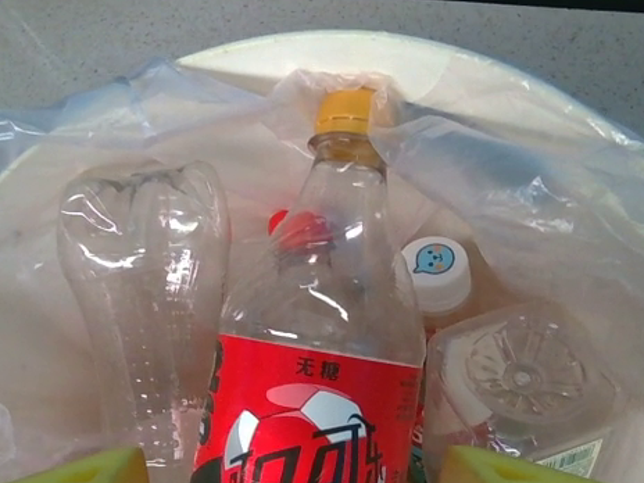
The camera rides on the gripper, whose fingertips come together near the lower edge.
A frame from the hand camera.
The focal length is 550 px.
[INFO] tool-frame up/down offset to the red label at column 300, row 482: 4 centimeters down.
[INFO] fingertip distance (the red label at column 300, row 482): 6 centimeters.
